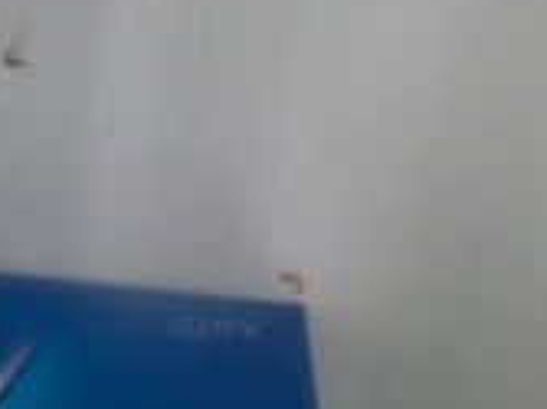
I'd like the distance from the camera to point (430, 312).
Depth: 293 millimetres.
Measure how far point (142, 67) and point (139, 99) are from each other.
That's roughly 12 millimetres.
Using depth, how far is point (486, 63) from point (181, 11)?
Just about 112 millimetres.
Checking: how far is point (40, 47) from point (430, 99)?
Around 144 millimetres, point to point.
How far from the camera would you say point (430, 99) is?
Estimated at 268 millimetres.
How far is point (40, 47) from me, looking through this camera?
I'd say 260 millimetres.
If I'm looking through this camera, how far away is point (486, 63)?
Depth: 265 millimetres.
